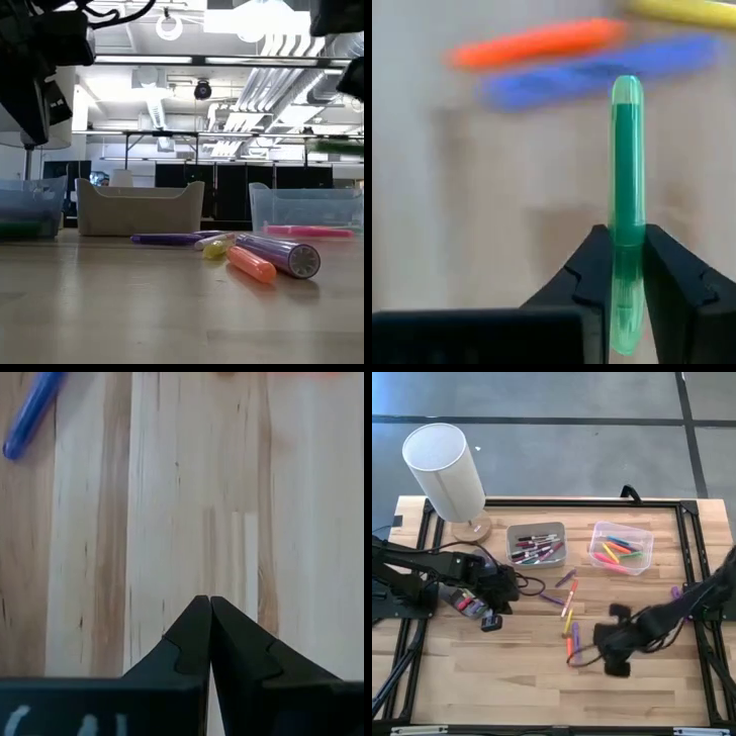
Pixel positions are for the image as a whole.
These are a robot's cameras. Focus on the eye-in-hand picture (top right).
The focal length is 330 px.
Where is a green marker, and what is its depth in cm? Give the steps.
Pixel: (625, 166)
Opposite edges: (610, 214), (645, 214)
Size in pixels = 645 − 610 = 35 px
Actual size ≈ 1.0 cm
Depth = focal length × actual size / size in pixels = 330 × 1.0 / 35 = 9.4 cm
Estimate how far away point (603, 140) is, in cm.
17.6
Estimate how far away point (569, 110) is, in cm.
17.5
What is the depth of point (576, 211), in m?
0.176
